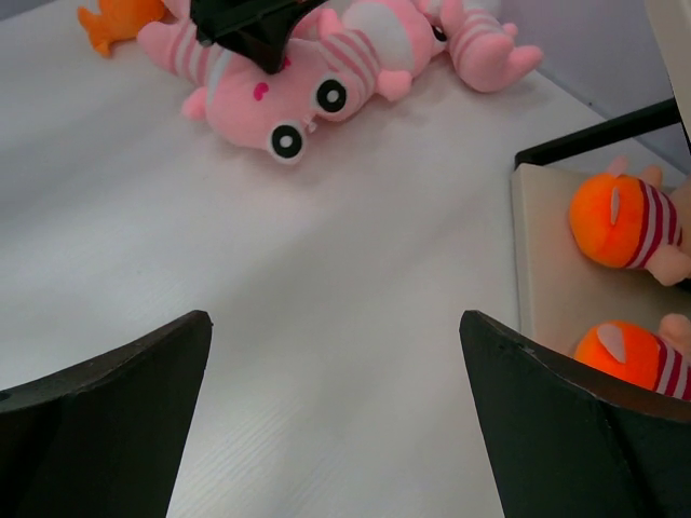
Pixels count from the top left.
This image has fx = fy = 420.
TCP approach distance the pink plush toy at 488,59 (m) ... 0.384
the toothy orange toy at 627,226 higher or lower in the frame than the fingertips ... higher
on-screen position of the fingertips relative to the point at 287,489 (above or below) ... above
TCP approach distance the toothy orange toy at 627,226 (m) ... 0.162
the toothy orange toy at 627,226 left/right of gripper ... right
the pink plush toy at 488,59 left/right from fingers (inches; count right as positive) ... +6.4
